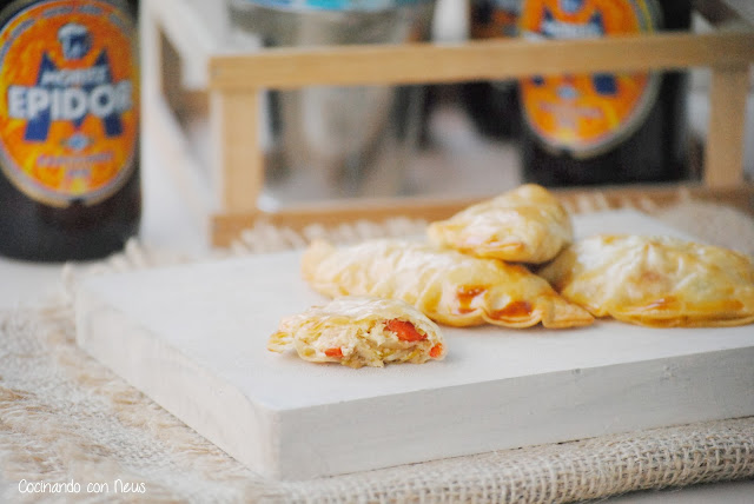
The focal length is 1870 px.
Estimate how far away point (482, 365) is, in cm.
51.5
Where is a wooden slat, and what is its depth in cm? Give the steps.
Location: (726, 126)
Edge pixels: (721, 186), (731, 67)
Span in the image = sqrt((731 - 721)^2 + (186 - 67)^2) = 119 px
Real span: about 4.6 cm
Distance = focal length * real span / span in the image = 1870 * 4.6 / 119 = 72.3 cm
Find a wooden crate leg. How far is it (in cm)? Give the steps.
Location: (237, 148)
Edge pixels: (233, 91), (240, 212)
Span in the image = sqrt((240 - 233)^2 + (212 - 91)^2) = 121 px
Real span: about 4.3 cm
Distance = focal length * real span / span in the image = 1870 * 4.3 / 121 = 66.5 cm
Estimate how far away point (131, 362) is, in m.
0.55
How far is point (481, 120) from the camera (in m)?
0.86
